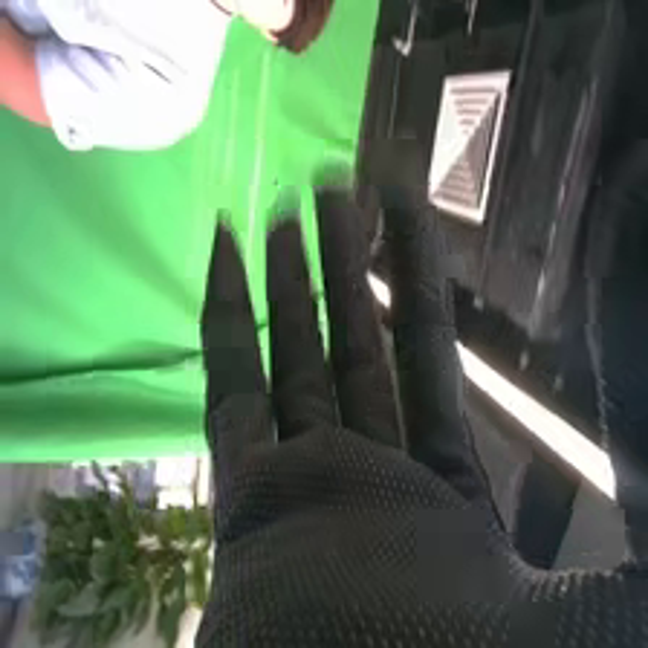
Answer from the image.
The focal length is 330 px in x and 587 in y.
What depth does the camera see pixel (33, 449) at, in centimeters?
111.2 centimeters.

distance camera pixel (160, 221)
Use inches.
45.5 inches.

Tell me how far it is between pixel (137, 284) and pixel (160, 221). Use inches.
6.2 inches.

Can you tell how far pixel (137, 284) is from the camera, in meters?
1.172 meters.

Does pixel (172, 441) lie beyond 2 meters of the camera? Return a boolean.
False

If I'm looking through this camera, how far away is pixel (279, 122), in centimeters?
124.3 centimeters.

